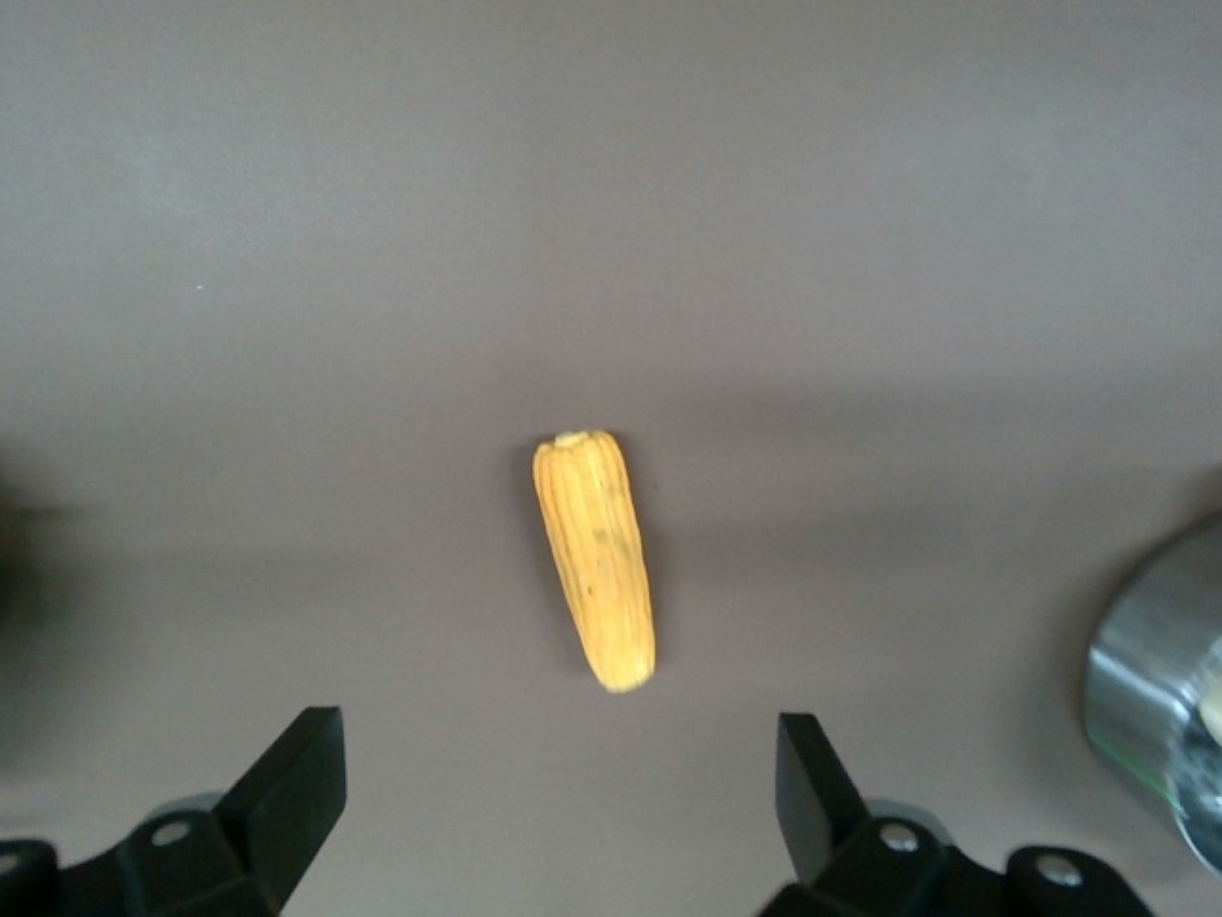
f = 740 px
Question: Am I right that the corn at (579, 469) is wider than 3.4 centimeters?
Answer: Yes

